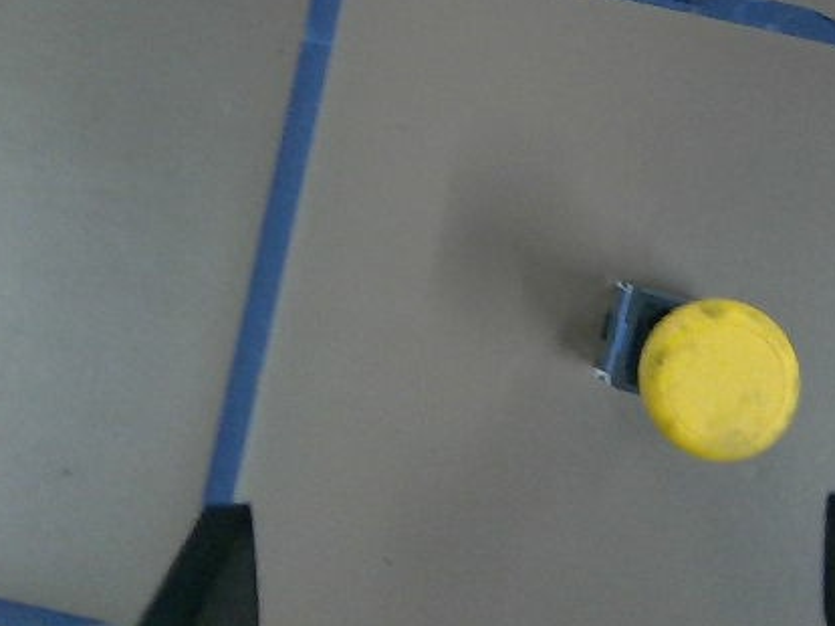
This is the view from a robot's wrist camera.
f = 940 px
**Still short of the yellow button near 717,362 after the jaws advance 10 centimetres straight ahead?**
No

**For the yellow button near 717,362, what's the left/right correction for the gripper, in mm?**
right: 46

